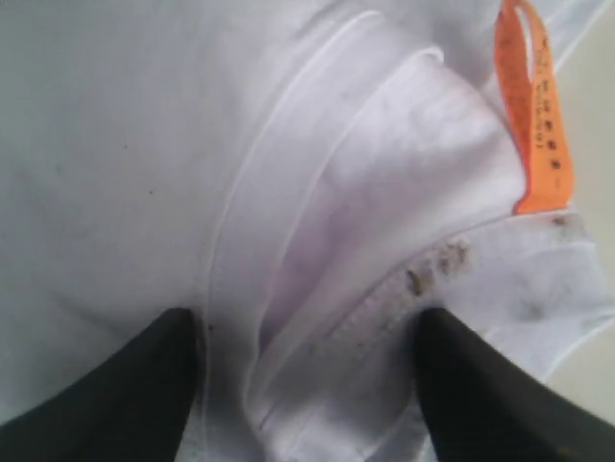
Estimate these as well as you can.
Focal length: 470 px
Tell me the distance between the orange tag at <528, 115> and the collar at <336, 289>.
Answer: 6.1 cm
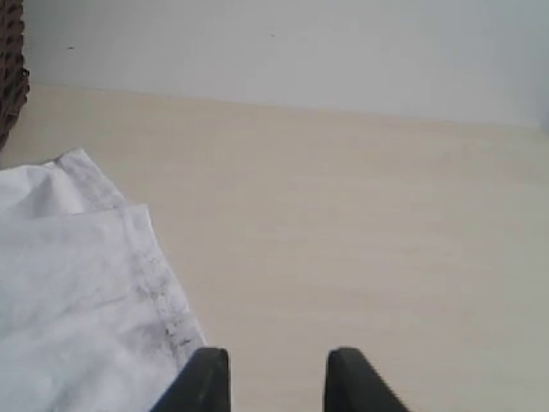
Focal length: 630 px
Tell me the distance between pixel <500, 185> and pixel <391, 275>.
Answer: 21.6 cm
